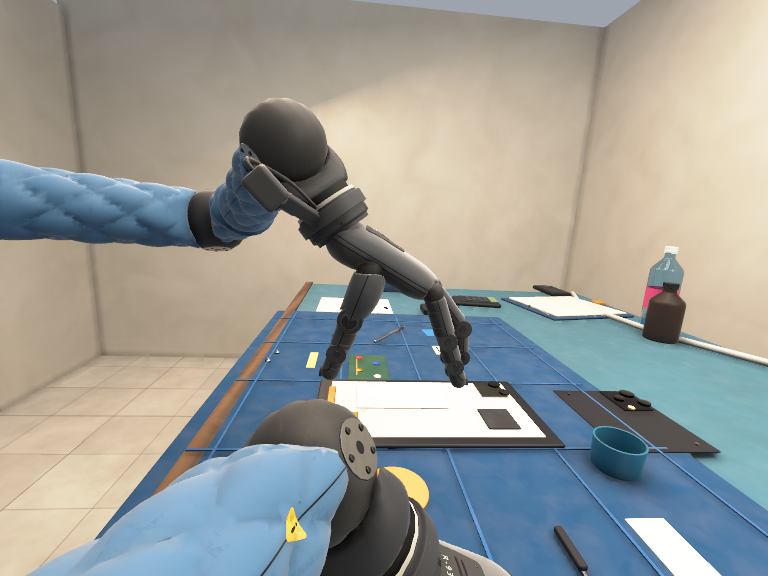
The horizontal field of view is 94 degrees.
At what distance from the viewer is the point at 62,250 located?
2.186 m

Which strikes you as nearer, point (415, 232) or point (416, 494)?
point (416, 494)

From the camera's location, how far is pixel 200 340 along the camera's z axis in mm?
2596

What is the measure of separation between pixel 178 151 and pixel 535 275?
263.8cm

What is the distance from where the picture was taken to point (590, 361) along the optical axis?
951mm

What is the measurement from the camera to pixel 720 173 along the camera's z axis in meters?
1.588

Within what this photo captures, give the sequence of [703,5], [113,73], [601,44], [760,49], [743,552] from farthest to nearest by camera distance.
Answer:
[601,44] > [113,73] > [703,5] > [760,49] > [743,552]

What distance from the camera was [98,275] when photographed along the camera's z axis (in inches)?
96.40

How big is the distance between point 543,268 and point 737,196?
1.237m

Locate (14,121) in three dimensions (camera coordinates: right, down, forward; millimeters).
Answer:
(-1918, -864, 1851)

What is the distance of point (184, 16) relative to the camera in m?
2.182

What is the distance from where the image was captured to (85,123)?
2.256 m

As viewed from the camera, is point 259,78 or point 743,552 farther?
point 259,78

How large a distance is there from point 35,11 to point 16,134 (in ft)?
2.336

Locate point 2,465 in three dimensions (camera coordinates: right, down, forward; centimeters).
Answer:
(-157.2, 73.1, 147.0)

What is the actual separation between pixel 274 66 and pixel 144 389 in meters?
2.151

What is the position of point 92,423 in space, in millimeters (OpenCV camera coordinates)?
(-1453, 675, 1778)

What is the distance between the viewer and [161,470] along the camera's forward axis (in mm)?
469

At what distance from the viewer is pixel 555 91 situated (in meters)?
2.440

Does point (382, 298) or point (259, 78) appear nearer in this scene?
point (382, 298)

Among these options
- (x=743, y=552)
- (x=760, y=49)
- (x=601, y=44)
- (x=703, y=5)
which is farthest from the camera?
(x=601, y=44)

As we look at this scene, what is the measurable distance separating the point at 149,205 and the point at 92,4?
2719mm

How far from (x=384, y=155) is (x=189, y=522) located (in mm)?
2526
